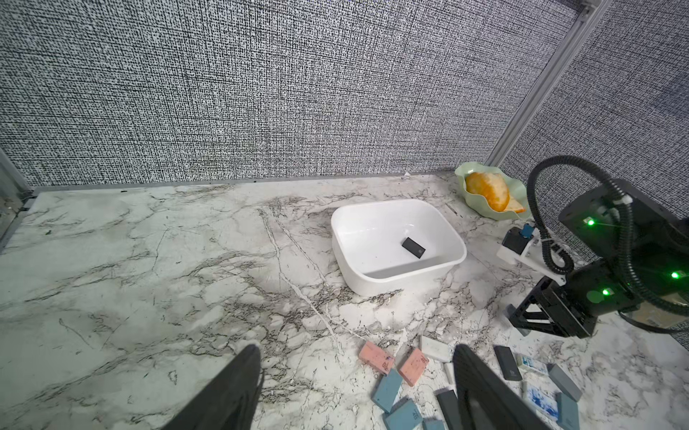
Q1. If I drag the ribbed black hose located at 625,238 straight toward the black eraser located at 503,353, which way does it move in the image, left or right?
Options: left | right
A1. left

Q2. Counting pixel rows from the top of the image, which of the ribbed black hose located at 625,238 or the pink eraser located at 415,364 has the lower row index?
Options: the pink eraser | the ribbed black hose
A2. the ribbed black hose

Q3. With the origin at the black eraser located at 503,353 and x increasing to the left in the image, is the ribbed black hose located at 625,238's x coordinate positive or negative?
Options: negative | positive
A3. negative

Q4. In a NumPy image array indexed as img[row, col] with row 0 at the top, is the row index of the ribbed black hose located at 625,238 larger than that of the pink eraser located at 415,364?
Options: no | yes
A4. no

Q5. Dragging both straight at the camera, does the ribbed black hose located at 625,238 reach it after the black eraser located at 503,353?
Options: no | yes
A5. no

